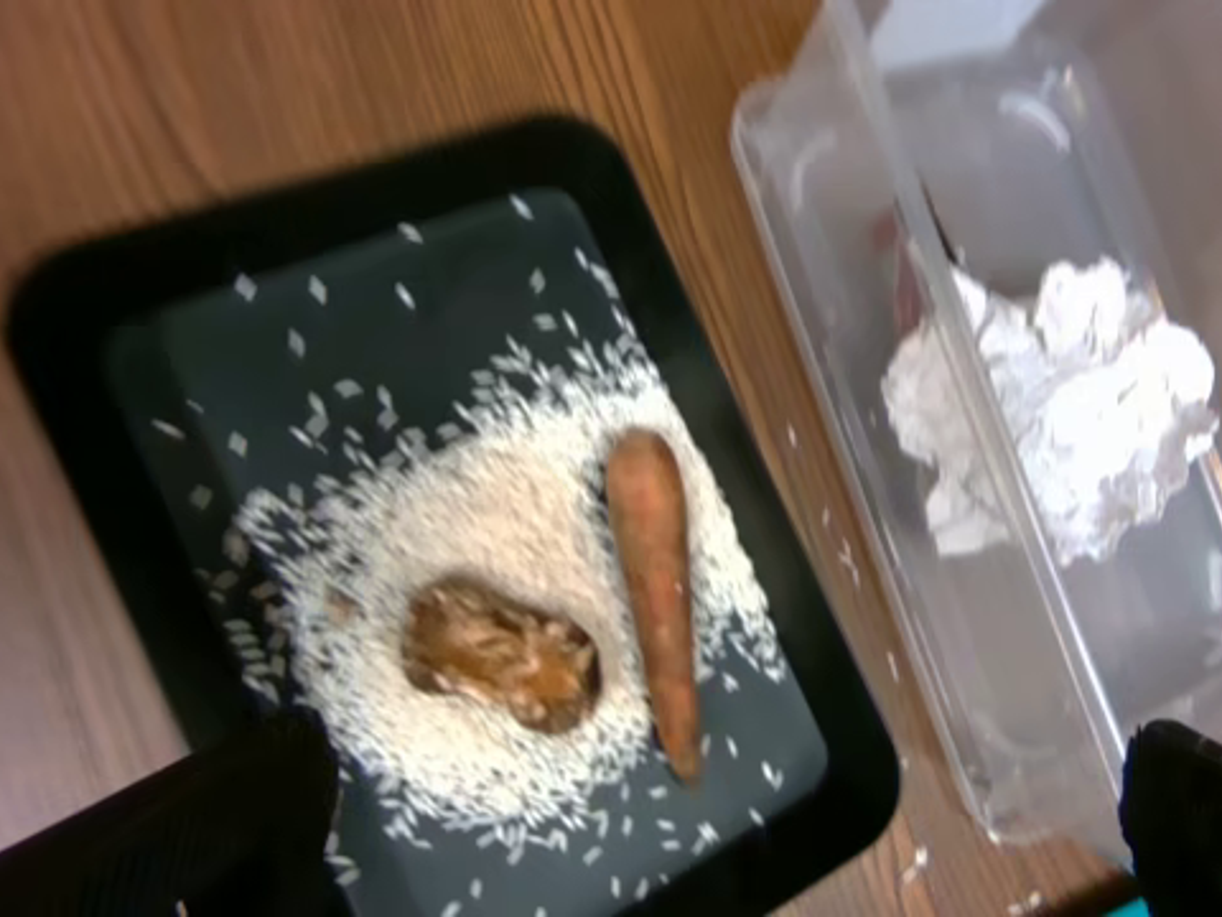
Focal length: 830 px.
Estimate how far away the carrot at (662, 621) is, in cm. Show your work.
Real size ≈ 12.3 cm
Opposite edges: (635, 428), (686, 781)
Size in the image = √((686 − 635)² + (781 − 428)²) = 357 px
Depth = focal length × real size ÷ size in the image = 830 × 12.3 ÷ 357 = 28.6 cm
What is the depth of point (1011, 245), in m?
0.37
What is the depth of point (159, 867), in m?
0.07
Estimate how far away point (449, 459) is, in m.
0.28
